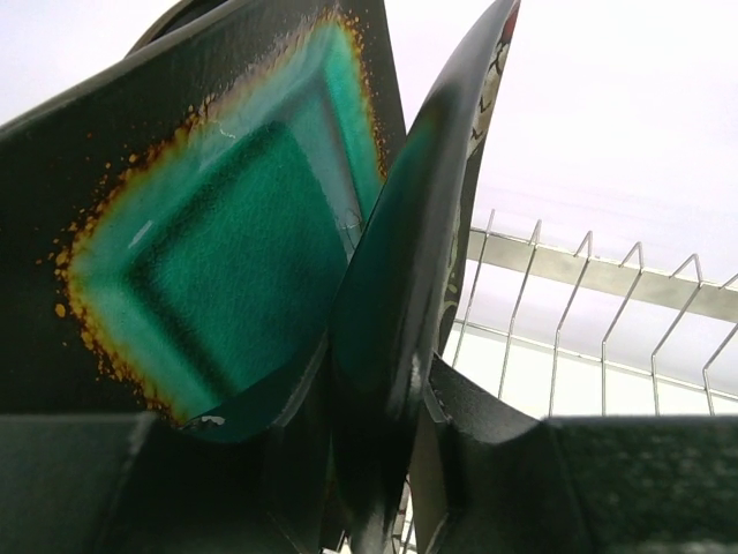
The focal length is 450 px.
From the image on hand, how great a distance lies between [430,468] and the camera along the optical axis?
74 mm

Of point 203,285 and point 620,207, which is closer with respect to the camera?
point 203,285

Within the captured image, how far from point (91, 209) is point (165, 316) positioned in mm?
37

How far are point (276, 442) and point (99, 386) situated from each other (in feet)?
0.18

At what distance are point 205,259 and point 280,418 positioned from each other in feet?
0.23

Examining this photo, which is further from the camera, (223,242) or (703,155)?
(703,155)

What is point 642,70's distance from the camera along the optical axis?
0.39m

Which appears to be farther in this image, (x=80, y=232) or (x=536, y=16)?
(x=536, y=16)

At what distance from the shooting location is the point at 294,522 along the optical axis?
75 millimetres

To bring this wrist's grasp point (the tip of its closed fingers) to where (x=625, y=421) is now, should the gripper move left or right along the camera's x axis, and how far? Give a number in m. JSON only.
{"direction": "right", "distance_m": 0.021}

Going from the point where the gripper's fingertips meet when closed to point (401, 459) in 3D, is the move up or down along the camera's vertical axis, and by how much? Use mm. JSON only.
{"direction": "down", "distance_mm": 24}

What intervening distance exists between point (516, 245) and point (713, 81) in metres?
0.25

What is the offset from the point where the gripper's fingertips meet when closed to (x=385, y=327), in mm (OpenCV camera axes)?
(5, -7, -42)

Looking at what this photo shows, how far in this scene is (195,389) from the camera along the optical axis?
12.8 cm

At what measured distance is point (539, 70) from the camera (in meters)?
0.41

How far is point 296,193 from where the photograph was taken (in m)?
0.17

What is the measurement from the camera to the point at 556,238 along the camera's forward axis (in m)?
0.53

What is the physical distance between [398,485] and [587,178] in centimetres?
44.8

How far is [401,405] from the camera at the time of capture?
0.342 feet

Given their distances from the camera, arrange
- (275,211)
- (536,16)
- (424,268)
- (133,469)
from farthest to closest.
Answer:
(536,16), (275,211), (424,268), (133,469)

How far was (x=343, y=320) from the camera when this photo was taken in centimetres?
12.3

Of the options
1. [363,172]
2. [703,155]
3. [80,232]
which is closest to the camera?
[80,232]

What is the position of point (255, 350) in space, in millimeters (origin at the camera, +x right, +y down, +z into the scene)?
(-40, 23, 155)

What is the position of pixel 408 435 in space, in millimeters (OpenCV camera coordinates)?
(9, 35, 105)

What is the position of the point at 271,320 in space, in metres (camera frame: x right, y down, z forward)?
(-0.036, 0.013, 0.163)

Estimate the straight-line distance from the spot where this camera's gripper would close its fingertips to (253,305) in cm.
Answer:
4.0

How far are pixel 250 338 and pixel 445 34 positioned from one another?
379 millimetres
